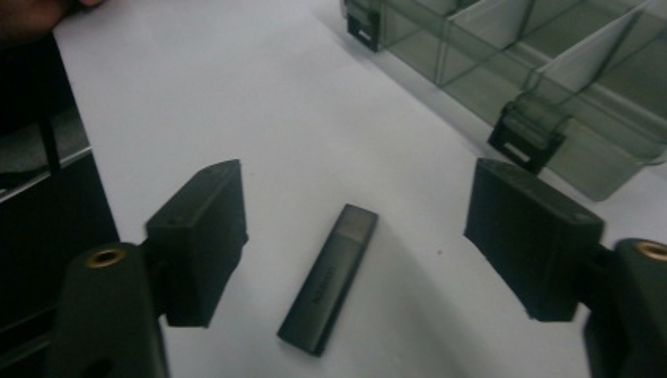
Operator: Find the true width of the black USB stick. In centimetres, please.
Robot: 1.6 cm.
Operator: Longest side of the black USB stick — how long, in centimetres?
Robot: 6.1 cm.
